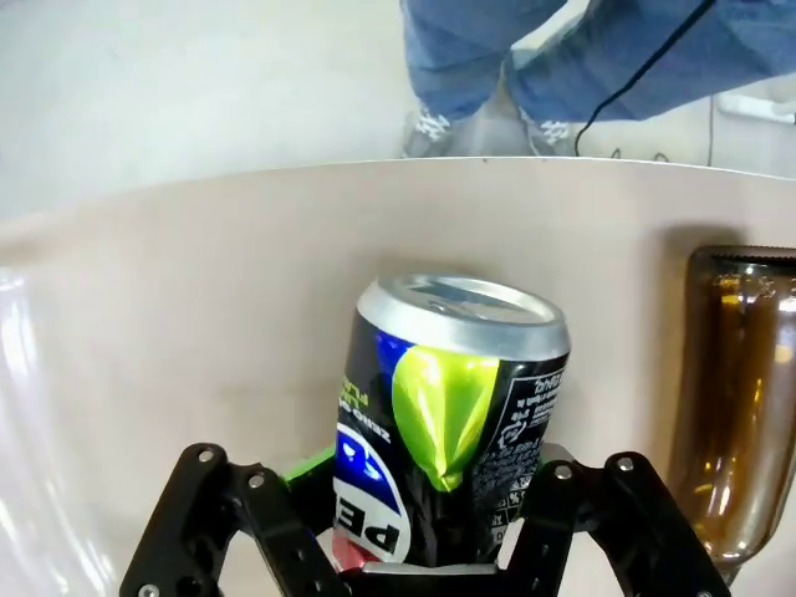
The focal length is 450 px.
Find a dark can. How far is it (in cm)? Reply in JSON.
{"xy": [457, 357], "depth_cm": 8.6}
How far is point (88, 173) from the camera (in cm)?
97.4
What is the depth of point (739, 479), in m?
0.11
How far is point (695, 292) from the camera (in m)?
0.13
